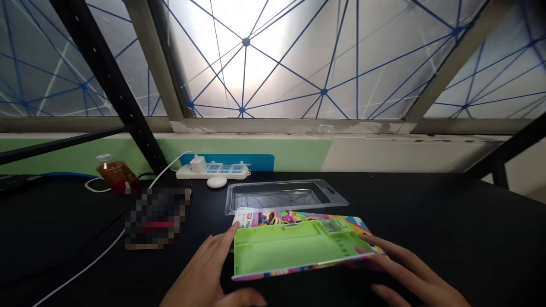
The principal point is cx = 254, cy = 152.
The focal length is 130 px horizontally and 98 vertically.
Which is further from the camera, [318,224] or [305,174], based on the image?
[305,174]

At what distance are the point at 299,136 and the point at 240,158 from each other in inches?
9.30

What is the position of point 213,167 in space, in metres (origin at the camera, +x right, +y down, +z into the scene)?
(-0.148, 0.072, 0.481)

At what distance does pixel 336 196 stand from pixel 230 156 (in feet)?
1.179

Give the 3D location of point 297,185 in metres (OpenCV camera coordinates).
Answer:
(0.126, 0.132, 0.404)

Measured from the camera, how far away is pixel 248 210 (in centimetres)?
33.1

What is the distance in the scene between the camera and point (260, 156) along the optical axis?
1.614ft

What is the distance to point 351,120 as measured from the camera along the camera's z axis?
479mm

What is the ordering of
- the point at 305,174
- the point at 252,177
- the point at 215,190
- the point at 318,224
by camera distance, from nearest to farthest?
the point at 318,224 < the point at 215,190 < the point at 252,177 < the point at 305,174

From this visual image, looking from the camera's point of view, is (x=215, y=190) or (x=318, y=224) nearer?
(x=318, y=224)

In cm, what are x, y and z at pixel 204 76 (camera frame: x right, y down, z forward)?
(-14.8, -29.6, 39.6)

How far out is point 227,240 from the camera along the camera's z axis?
0.680 feet

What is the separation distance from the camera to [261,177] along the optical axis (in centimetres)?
47.9

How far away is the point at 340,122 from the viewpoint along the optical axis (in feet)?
1.578

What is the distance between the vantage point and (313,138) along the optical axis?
0.447 meters

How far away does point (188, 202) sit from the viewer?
14.59 inches

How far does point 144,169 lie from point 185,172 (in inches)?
8.82

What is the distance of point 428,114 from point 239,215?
2.609 ft

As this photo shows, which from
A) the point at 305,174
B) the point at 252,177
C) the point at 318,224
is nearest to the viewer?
the point at 318,224

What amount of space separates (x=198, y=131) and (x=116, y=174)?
0.967 ft

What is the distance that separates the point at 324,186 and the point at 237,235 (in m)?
0.270

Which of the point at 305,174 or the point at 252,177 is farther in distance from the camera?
the point at 305,174

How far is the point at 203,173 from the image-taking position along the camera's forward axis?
0.447m
